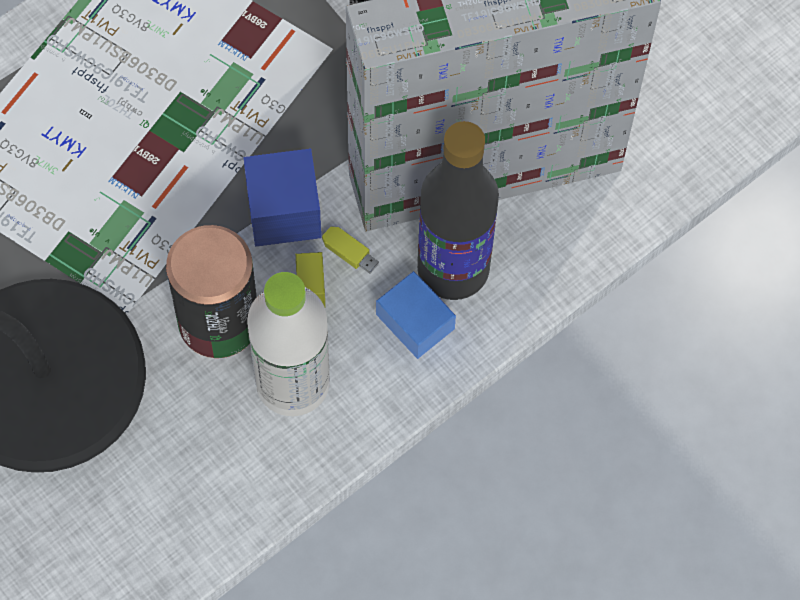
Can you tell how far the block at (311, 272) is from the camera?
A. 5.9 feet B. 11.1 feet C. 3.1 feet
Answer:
A
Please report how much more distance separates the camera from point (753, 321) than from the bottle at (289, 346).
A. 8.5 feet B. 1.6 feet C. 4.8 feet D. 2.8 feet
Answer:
D
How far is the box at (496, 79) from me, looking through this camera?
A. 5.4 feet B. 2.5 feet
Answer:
A
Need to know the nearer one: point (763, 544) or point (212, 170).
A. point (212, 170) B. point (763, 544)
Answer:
A
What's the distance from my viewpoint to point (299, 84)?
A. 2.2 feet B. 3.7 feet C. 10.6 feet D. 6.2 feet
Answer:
D
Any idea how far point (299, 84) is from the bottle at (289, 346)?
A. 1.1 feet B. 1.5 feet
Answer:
A
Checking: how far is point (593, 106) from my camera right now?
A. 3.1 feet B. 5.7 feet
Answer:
B
